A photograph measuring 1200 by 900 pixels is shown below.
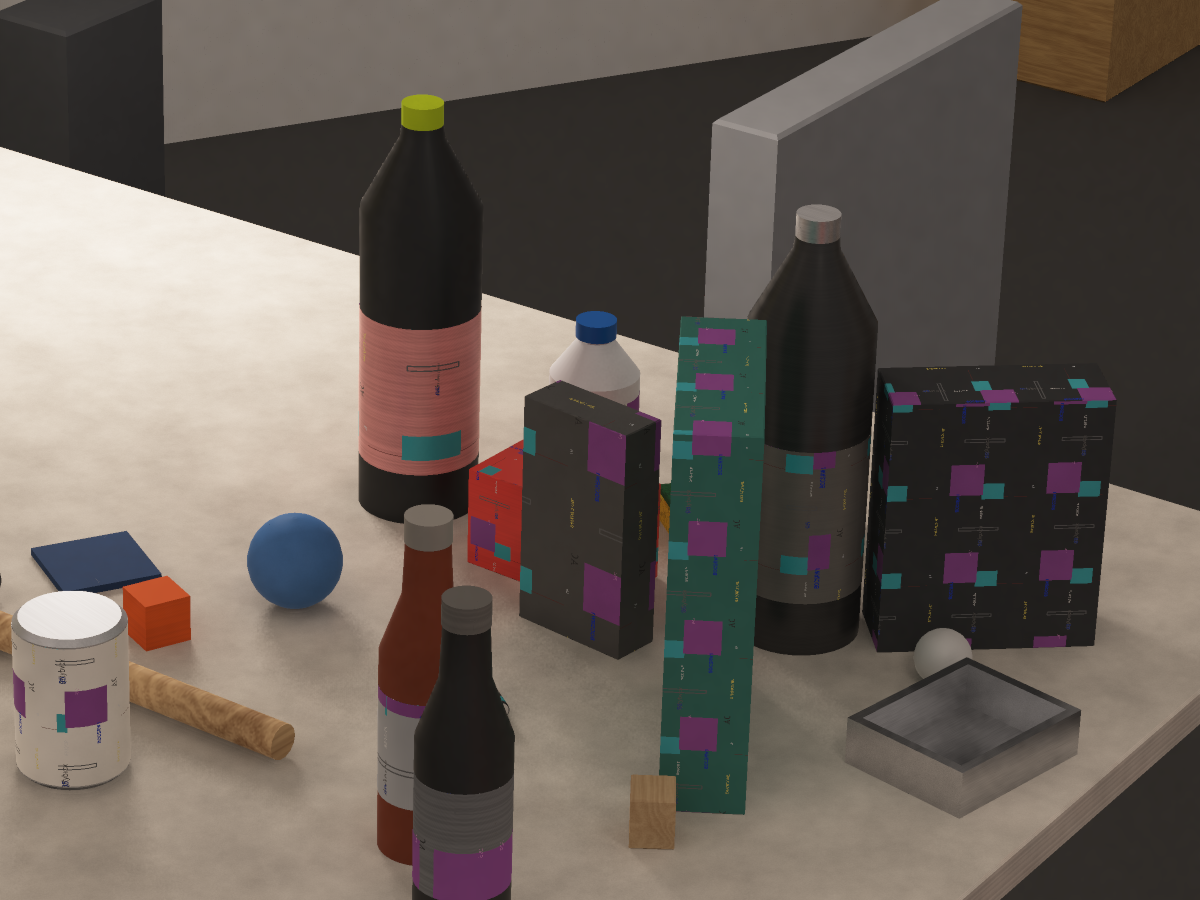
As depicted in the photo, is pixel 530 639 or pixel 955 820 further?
pixel 530 639

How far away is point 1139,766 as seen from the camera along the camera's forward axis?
2.807 metres

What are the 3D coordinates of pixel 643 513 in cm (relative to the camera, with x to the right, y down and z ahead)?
(2.9, 4.3, 284.6)

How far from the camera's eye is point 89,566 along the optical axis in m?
2.967

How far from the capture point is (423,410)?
3.013 metres

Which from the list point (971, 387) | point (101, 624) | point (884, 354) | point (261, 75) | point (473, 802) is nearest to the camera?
point (473, 802)

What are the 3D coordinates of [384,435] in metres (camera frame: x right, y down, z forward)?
(-0.155, -0.010, 3.029)

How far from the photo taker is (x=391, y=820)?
262.3 centimetres

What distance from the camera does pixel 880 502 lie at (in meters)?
2.870

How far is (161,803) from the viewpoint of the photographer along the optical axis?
2689 millimetres

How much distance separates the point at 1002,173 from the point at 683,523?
186.0 centimetres

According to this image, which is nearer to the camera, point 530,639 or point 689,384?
point 689,384

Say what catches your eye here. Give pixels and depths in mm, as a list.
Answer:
- ball [940, 651]: 2835 mm
- tray [962, 737]: 2790 mm

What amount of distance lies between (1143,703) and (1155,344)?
7.671 ft

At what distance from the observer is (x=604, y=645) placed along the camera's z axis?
288.2cm

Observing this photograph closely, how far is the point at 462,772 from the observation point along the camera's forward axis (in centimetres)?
247.8

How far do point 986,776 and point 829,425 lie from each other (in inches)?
10.59

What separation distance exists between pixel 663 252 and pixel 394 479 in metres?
2.342
